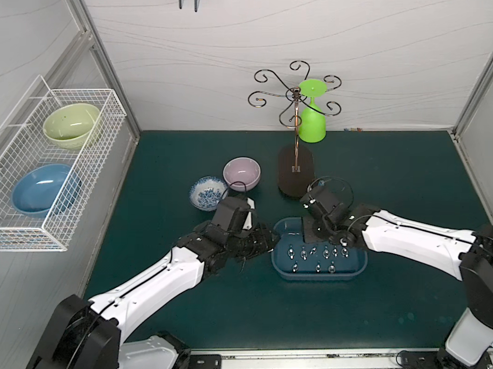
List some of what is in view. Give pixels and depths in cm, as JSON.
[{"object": "pink ceramic bowl", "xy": [240, 173], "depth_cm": 107.0}, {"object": "copper cup tree stand", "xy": [296, 165], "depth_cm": 109.1}, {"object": "green plastic goblet", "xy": [312, 124], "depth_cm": 94.9}]
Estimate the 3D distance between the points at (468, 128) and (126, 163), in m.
1.230
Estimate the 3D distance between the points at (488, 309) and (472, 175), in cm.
80.4
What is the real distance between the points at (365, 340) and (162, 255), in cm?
54.2
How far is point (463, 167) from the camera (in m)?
1.152
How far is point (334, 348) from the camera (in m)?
0.784
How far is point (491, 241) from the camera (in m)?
0.482
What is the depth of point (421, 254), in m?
0.540
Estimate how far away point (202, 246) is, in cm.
61.7
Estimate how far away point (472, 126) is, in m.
1.204
